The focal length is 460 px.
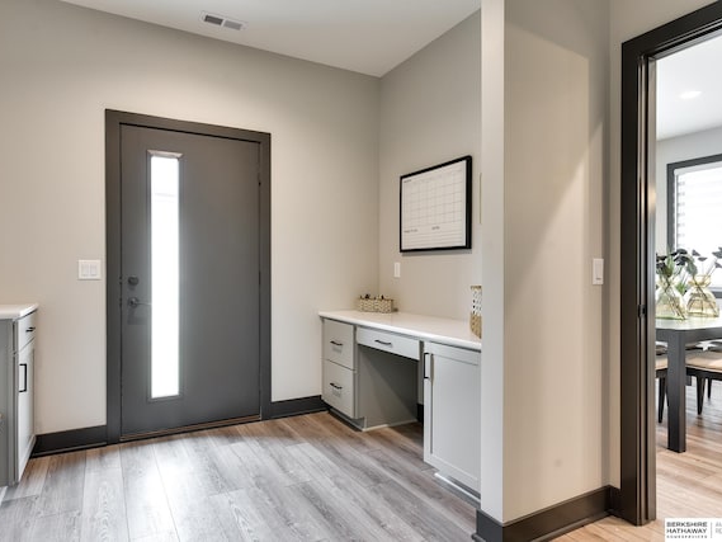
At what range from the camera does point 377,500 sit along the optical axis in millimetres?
2266

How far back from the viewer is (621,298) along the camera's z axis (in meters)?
2.10

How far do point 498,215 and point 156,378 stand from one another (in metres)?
2.49

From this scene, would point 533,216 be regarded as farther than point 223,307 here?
No

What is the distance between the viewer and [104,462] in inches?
105

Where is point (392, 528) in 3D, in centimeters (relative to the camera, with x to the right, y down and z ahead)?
(14, 112, 202)

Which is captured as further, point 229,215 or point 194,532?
point 229,215

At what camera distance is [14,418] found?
7.26 ft

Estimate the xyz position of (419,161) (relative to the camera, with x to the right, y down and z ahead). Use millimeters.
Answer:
(439, -825, 3498)

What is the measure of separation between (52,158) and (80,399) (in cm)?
150

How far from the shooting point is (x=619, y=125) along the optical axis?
211cm

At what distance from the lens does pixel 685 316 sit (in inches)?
141

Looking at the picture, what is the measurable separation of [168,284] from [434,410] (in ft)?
6.40

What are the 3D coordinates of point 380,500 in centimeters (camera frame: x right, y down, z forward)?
(9, 113, 227)

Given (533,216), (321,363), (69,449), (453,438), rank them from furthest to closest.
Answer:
(321,363)
(69,449)
(453,438)
(533,216)

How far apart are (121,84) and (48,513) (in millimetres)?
2488

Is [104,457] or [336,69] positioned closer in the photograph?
[104,457]

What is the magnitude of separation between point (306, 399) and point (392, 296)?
3.53 feet

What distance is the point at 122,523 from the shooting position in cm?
202

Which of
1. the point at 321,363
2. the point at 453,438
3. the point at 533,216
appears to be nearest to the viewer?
the point at 533,216

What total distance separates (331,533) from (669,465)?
6.75 ft

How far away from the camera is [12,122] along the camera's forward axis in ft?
8.77

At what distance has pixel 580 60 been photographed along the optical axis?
2069 millimetres
